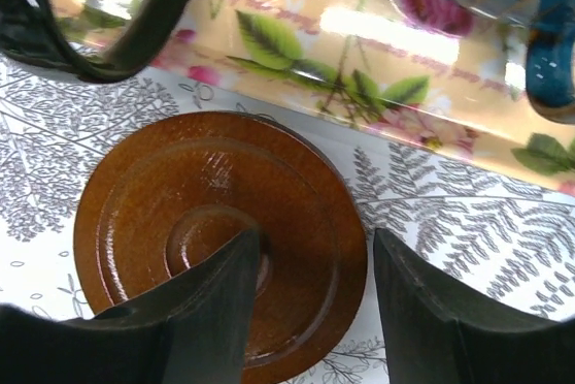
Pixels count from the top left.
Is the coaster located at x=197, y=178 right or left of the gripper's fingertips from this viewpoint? left
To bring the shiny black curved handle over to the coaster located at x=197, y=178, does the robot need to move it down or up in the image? down
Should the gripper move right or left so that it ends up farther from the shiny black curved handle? right
